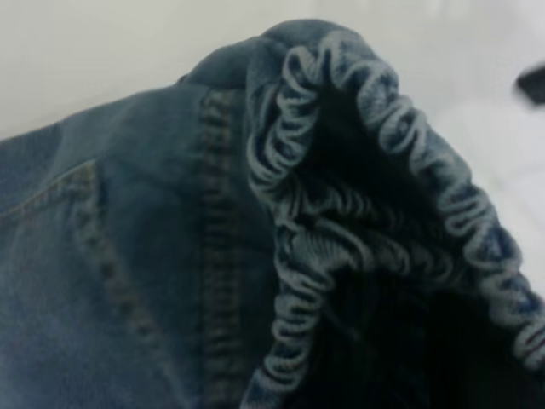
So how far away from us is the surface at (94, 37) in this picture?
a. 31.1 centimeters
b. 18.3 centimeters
a.
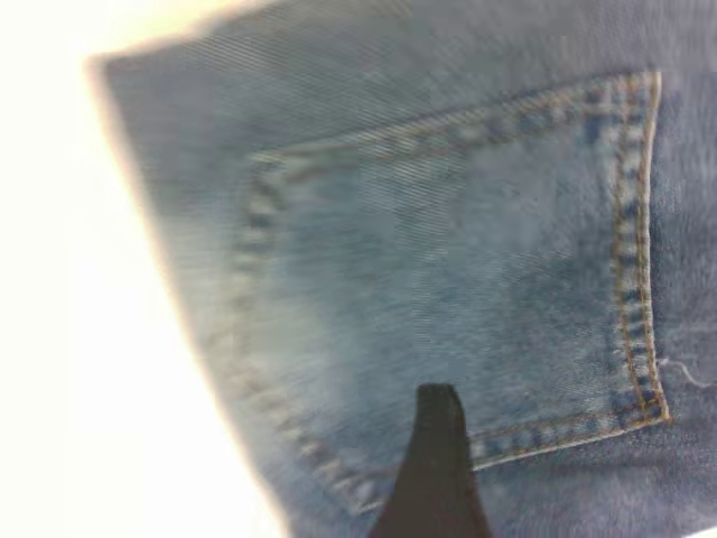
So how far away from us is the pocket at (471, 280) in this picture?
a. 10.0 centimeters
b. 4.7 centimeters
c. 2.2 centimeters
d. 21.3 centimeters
d.
